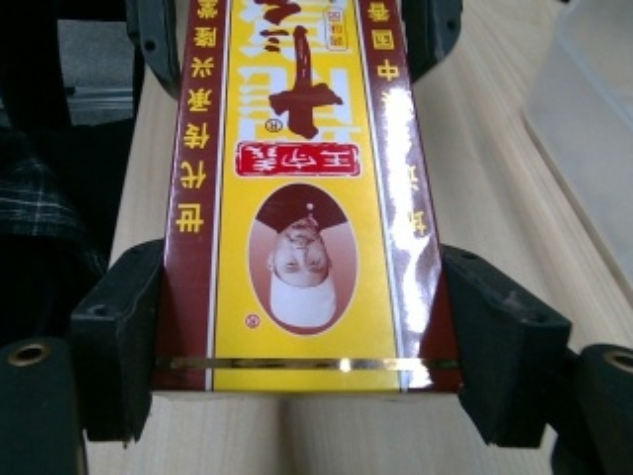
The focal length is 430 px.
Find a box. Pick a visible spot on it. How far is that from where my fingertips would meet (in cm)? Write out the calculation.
Where the fingertips would meet: pixel (288, 262), depth: about 11.2 cm
Box: pixel (305, 311), depth: about 8.1 cm
Forward = object depth - fingertip depth = 8.1 - 11.2 = -3.1 cm
Right of the fingertips: about 0.1 cm
Down from the fingertips: about 0.7 cm
Straight-line distance = sqrt(forward^2 + right^2 + down^2) = sqrt((-3.1)^2 + 0.1^2 + 0.7^2) = 3.2 cm
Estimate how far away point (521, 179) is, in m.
0.210
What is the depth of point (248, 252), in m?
0.086
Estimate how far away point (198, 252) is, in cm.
8.6
